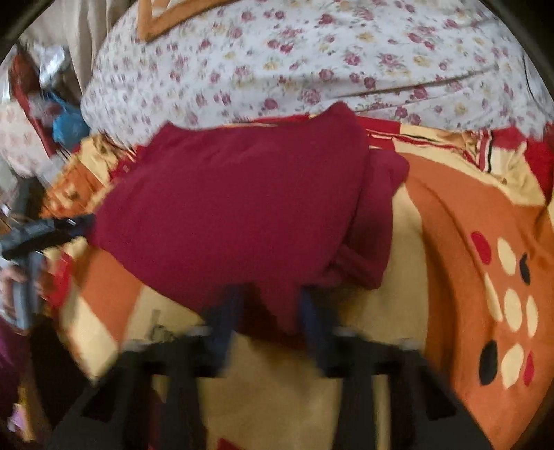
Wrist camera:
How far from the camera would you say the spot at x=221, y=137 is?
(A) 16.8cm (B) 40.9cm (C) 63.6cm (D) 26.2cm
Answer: (D)
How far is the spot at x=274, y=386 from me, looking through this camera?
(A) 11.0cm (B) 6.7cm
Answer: (A)
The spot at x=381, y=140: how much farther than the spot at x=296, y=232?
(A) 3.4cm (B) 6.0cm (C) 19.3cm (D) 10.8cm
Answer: (D)
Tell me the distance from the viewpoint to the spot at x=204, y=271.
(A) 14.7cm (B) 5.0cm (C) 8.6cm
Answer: (A)
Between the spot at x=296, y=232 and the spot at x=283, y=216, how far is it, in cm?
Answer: 1.5cm
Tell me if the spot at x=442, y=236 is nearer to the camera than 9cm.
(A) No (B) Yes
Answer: (A)
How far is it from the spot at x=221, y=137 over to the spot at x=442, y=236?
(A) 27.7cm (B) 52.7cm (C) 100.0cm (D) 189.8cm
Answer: (A)
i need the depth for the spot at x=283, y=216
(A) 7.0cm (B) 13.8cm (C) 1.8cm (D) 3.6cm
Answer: (B)
